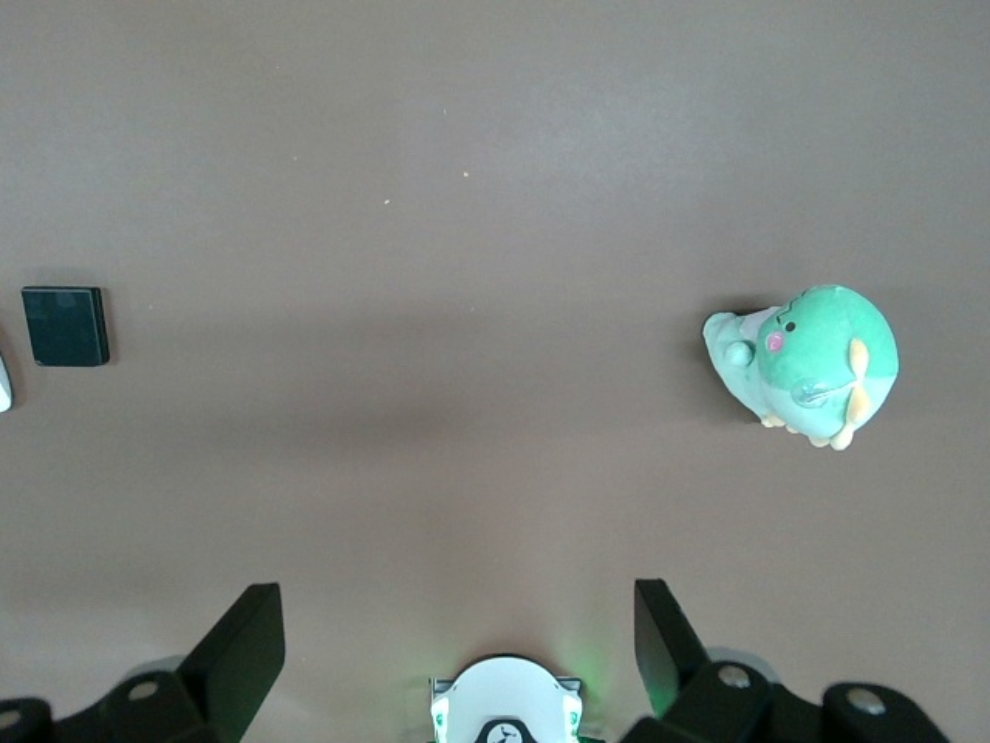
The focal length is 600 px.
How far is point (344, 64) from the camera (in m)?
0.566
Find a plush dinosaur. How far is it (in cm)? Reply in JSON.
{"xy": [809, 362], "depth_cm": 46.4}
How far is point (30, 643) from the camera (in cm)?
73.8
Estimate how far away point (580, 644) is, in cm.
73.2
